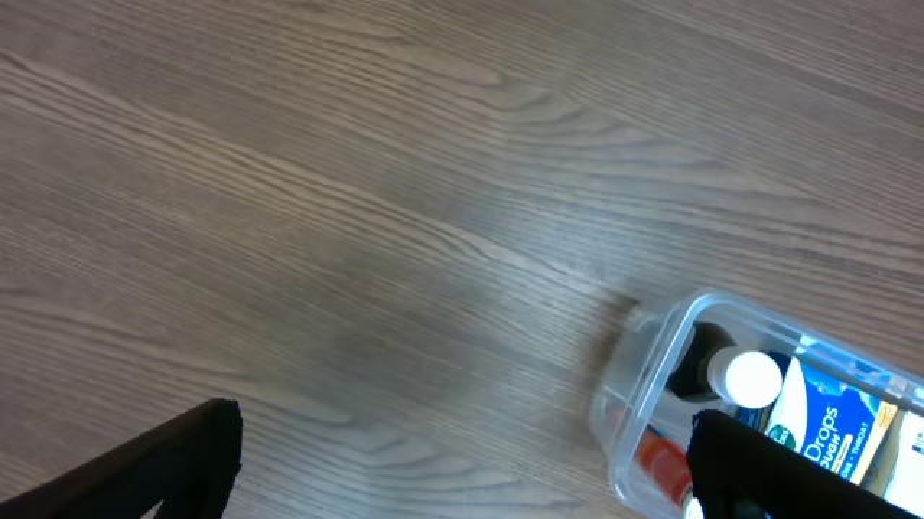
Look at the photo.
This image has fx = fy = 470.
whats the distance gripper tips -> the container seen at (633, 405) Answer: 20.6 cm
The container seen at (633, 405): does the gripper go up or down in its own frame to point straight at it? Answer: down
